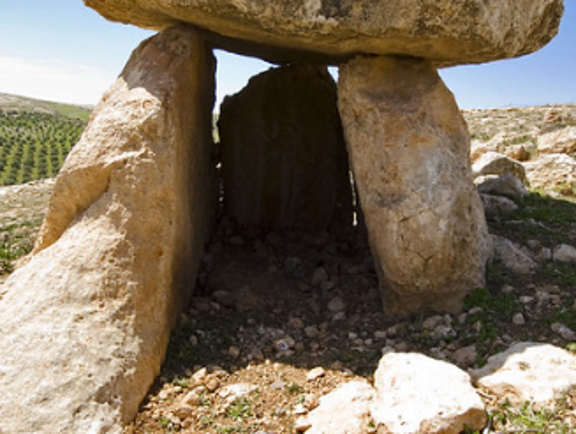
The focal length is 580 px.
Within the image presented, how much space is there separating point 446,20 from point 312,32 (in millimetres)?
1080

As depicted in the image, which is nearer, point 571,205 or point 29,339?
point 29,339

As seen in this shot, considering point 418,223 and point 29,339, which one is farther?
point 418,223

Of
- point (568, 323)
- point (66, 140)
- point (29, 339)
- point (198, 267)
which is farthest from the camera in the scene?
point (66, 140)

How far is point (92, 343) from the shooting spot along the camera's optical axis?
3848 millimetres

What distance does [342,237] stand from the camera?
6.95 m

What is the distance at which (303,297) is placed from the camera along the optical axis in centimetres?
573

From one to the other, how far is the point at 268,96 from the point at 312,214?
61.2 inches

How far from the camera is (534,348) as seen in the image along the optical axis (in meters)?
4.10

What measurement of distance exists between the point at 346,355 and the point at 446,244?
126cm

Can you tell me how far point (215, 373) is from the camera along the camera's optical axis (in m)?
4.33

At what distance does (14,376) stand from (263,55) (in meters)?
4.19

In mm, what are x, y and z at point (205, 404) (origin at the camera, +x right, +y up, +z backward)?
(-567, -1276, -3993)

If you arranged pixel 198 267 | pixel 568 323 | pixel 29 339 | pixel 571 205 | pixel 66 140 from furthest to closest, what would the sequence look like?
pixel 66 140, pixel 571 205, pixel 198 267, pixel 568 323, pixel 29 339

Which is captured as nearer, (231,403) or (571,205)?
(231,403)

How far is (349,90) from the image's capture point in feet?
17.5

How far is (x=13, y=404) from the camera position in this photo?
346 cm

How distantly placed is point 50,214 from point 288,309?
227cm

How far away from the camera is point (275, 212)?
7.15m

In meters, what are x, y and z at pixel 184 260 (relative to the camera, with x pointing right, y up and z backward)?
(-0.92, -0.38, -5.12)

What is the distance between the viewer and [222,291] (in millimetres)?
5557

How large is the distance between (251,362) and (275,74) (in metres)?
3.89

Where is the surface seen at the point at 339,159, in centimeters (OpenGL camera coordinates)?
(63, 72, -727)
